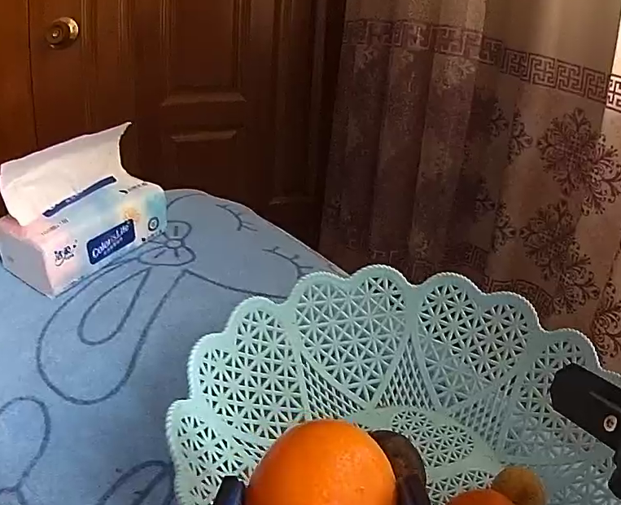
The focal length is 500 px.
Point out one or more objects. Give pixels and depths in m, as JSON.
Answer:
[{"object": "big orange", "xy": [321, 502], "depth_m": 0.094}, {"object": "blue worktop", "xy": [0, 474], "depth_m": 0.197}, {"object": "basket", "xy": [391, 329], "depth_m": 0.279}]

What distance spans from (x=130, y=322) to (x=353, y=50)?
73.6 centimetres

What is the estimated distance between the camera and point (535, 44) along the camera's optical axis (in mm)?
673

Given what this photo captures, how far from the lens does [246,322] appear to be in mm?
243

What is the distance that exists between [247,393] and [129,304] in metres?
0.14

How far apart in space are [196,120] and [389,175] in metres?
0.48

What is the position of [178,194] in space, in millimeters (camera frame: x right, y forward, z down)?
(-136, 510, -64)

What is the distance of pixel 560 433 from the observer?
8.74 inches

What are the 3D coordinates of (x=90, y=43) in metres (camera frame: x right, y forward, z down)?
(-0.460, 0.940, -0.470)

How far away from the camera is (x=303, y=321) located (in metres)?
0.27

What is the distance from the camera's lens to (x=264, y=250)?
0.41m

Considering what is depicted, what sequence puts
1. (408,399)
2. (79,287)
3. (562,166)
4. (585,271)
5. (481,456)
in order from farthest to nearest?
(562,166), (585,271), (79,287), (408,399), (481,456)

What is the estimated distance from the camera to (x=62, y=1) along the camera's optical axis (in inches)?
34.63

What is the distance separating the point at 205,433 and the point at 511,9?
0.77 meters

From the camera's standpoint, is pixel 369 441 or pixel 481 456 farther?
pixel 481 456

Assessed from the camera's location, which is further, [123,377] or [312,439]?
[123,377]

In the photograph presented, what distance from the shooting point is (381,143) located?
0.84 m

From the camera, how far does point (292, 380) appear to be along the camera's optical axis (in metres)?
0.25
